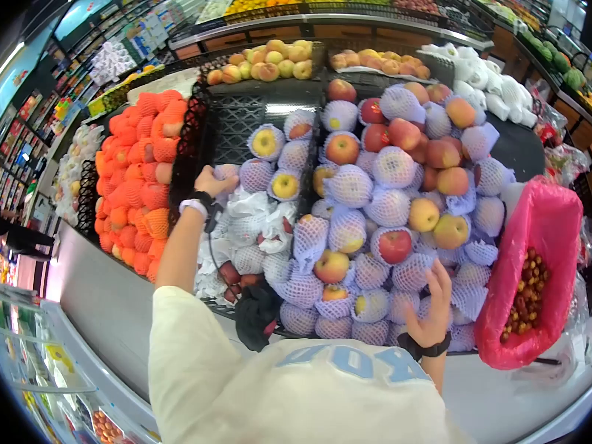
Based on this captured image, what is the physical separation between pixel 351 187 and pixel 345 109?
19.9 centimetres

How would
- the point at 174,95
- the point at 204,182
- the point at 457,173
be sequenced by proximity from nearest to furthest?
the point at 457,173, the point at 204,182, the point at 174,95

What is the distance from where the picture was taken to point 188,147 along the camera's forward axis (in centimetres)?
59.8

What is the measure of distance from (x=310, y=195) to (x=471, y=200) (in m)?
0.36

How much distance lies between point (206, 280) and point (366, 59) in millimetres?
950

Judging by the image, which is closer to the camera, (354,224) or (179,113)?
(354,224)

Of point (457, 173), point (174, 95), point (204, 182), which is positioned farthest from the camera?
point (174, 95)

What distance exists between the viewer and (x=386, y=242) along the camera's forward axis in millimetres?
399

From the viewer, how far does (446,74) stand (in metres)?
0.48

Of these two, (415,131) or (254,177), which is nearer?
(415,131)

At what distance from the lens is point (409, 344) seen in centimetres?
32.4

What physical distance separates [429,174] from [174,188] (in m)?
0.65

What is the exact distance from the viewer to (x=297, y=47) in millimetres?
585

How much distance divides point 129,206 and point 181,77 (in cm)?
81.0

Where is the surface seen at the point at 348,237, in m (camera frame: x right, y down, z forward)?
(0.096, 0.029, 0.408)

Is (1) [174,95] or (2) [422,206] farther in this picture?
(1) [174,95]

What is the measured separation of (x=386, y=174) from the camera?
0.40m

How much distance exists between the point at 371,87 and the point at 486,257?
0.52m

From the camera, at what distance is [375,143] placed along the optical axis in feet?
1.52

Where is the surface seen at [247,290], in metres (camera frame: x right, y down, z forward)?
(-0.116, 0.165, 0.523)

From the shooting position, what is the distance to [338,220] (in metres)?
0.43

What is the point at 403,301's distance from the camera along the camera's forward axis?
413mm

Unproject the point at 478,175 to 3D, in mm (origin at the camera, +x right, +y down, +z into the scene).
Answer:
(384, -94, 358)
